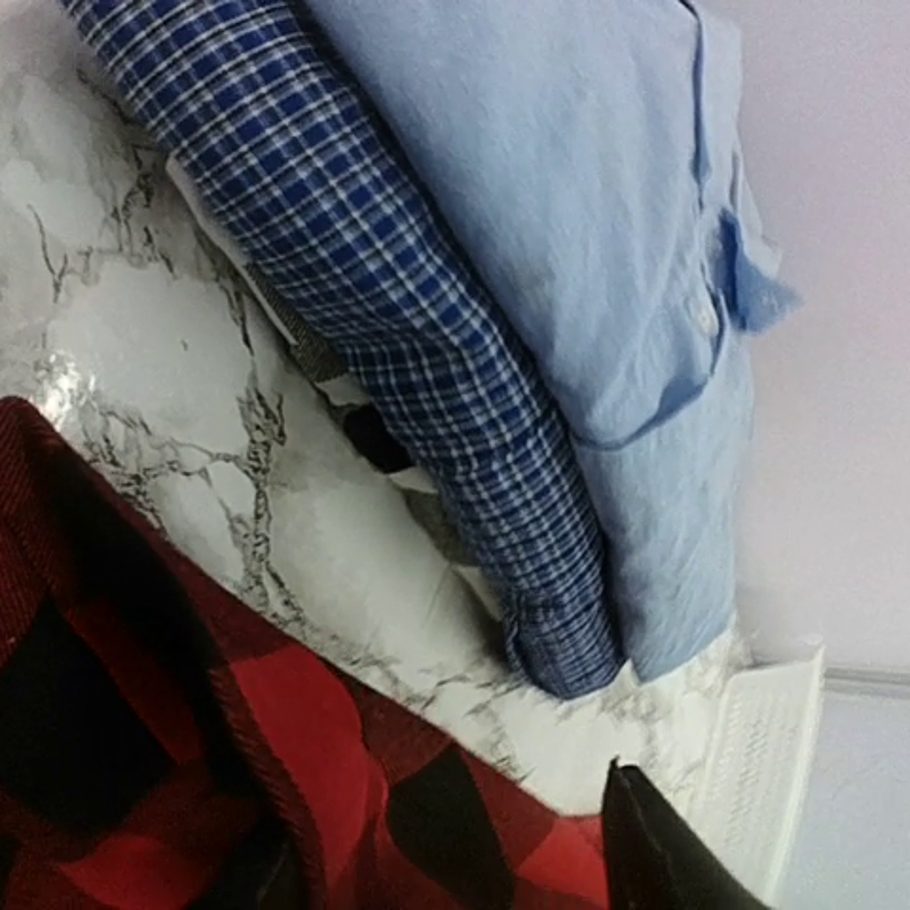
How much further along its pointing direction must the tool tip go to reach the level of the plaid cloth near column 291, row 160? Reply in plain English.
2.1 inches from the fingertips.
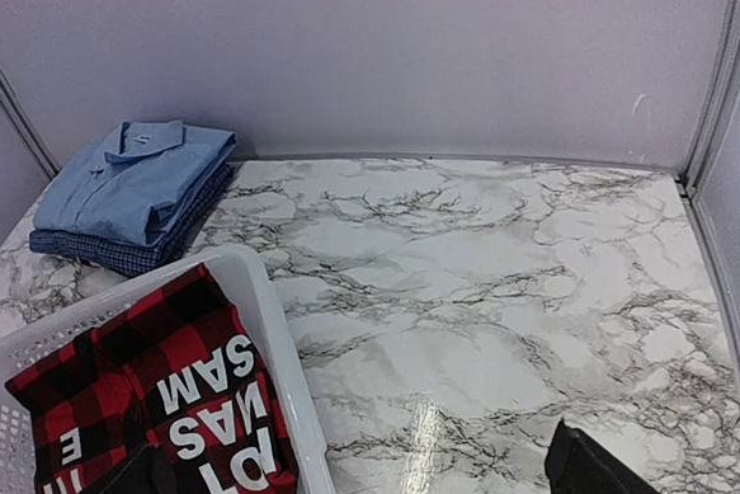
How much further along its pointing direction must the tool tip go to reach the level of the plaid shirt near column 198, row 389? Reply in plain English.
8.0 inches from the fingertips.
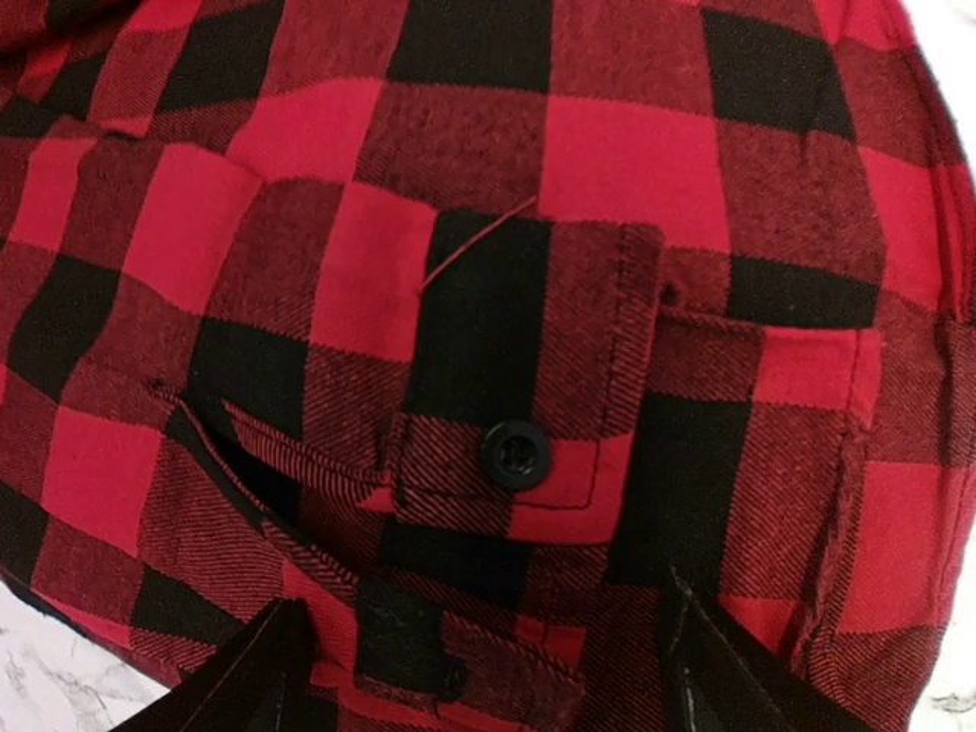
How much further along its pointing direction must the tool tip go to reach the level of the plaid cloth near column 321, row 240? Reply in plain English.
1.6 inches from the fingertips.
